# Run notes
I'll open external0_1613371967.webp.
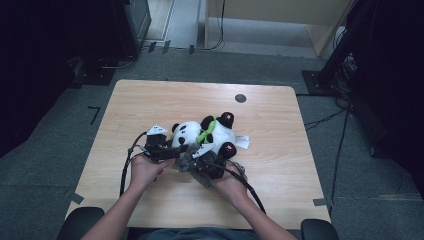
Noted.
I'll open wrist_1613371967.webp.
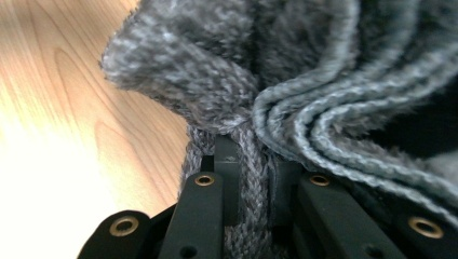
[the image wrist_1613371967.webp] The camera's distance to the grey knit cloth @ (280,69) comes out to 0.079 m.
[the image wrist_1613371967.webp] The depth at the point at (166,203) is 0.117 m.
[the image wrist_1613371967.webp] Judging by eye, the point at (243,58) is 0.079 m from the camera.
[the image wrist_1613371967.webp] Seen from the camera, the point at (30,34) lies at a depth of 0.148 m.
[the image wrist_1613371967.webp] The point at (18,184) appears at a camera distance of 0.121 m.
